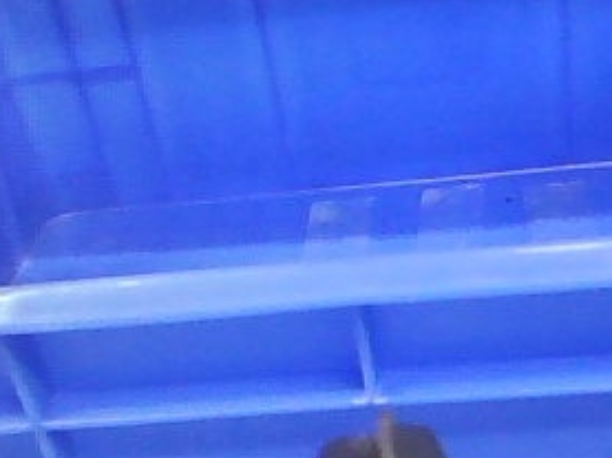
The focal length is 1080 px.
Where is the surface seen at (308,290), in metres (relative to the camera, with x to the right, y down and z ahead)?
(0.000, 0.011, 0.192)

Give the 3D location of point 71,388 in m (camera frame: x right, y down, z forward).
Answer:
(-0.046, 0.031, 0.217)

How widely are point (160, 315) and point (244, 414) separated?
0.090 ft

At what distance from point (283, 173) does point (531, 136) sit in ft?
0.396

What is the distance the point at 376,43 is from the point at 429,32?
2.4 centimetres

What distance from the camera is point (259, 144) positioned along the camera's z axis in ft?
1.709

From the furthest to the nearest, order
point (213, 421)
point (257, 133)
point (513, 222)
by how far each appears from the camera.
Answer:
point (257, 133) → point (513, 222) → point (213, 421)

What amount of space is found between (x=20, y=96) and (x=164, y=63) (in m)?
0.072

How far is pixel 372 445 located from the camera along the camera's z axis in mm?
110

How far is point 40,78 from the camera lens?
1.692 ft

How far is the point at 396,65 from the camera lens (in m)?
0.493

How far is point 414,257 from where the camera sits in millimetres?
197

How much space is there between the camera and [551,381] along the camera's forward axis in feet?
0.664

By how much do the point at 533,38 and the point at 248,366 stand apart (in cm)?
31.5

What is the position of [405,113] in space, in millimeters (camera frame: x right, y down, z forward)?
(47, -54, 505)

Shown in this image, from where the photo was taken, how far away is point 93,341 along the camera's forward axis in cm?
20.9

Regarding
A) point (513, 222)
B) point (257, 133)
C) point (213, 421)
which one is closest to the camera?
point (213, 421)

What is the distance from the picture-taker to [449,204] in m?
0.503

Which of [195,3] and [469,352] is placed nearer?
[469,352]

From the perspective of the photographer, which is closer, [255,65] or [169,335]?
[169,335]

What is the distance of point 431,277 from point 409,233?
30.0cm

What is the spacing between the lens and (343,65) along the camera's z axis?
0.496 meters

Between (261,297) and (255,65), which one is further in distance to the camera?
(255,65)
